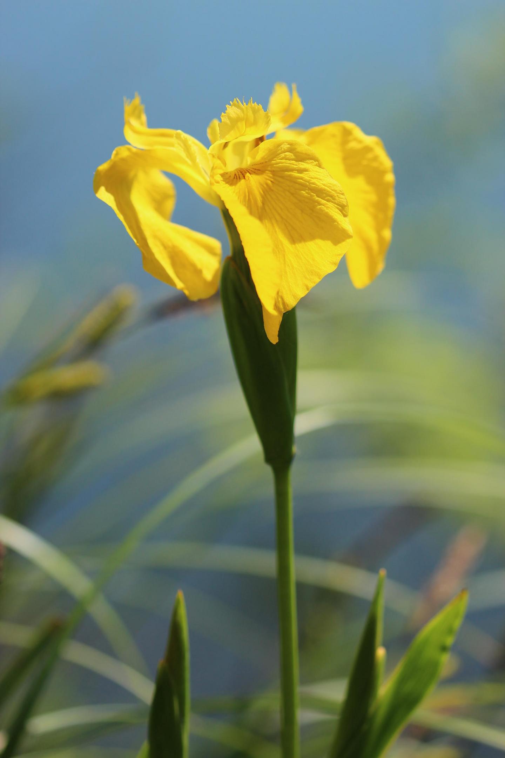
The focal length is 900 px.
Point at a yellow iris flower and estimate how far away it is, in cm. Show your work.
Location: (260, 199)
Edges: (94, 183), (394, 211)
Size in the image = sqrt((394 - 94)^2 + (211 - 183)^2) = 301 px
True size ≈ 7.9 cm
Distance from the camera = focal length * true size / size in the image = 900 * 7.9 / 301 = 23.6 cm
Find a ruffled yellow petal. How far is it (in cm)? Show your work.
Location: (284, 223)
Edges: (275, 139), (275, 341)
Size in the image = 341 - 139 = 202 px
True size ≈ 4.8 cm
Distance from the camera = focal length * true size / size in the image = 900 * 4.8 / 202 = 21.4 cm
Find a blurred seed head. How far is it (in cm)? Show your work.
Location: (56, 383)
Edges: (6, 396), (107, 370)
Size in the image = sqrt((107 - 6)^2 + (396 - 370)^2) = 104 px
True size ≈ 4.0 cm
Distance from the camera = focal length * true size / size in the image = 900 * 4.0 / 104 = 34.6 cm
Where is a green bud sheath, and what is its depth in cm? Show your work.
Location: (260, 356)
Edges: (223, 211), (287, 465)
Size in the image = sqrt((287 - 223)^2 + (465 - 211)^2) = 262 px
True size ≈ 6.8 cm
Distance from the camera = focal length * true size / size in the image = 900 * 6.8 / 262 = 23.4 cm
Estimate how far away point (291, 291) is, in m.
0.21
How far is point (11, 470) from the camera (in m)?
0.49
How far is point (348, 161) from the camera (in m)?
0.26
